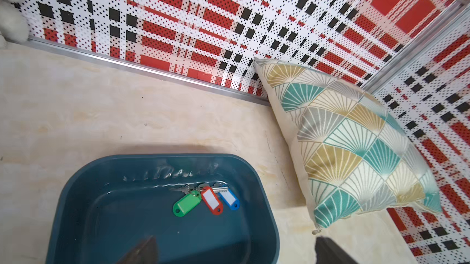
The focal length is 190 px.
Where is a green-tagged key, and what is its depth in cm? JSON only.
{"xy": [188, 202], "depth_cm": 29.3}
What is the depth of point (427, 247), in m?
0.51
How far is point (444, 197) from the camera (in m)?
0.49
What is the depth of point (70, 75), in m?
0.33
